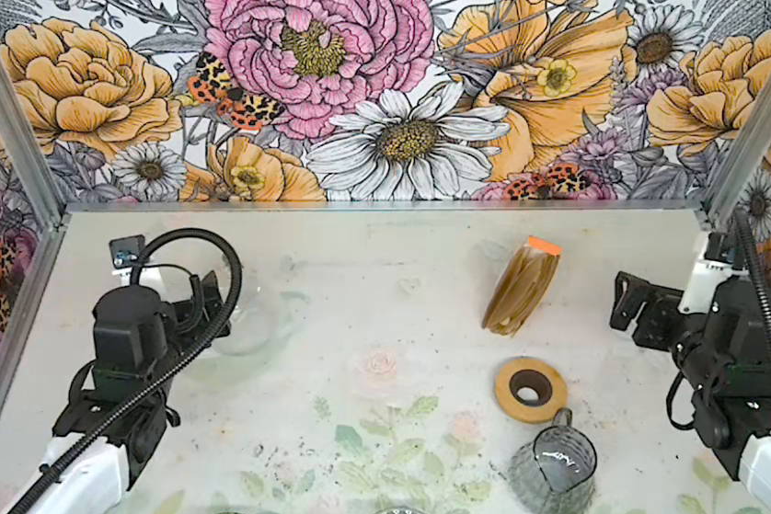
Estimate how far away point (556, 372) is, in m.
1.006
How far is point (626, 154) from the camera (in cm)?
121.7
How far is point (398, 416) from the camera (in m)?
0.982
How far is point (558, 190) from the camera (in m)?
1.281
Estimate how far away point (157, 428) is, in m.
0.646
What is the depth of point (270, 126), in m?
1.159
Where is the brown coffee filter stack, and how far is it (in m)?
(523, 285), 1.044 m
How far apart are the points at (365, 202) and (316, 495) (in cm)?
57.7
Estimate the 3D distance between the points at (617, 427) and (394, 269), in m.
0.420
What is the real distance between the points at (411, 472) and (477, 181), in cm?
56.1
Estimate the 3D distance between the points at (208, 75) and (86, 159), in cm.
29.1
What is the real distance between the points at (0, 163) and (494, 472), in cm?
89.7
